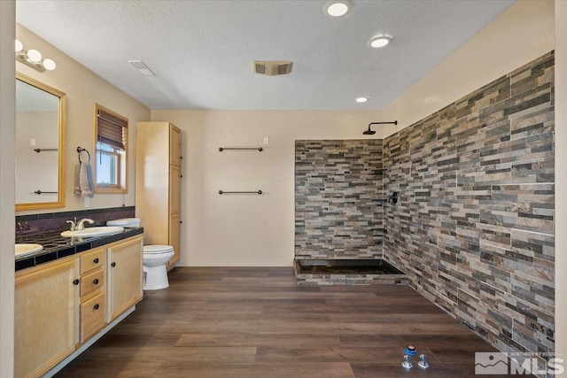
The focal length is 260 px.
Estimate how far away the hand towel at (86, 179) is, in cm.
253.9
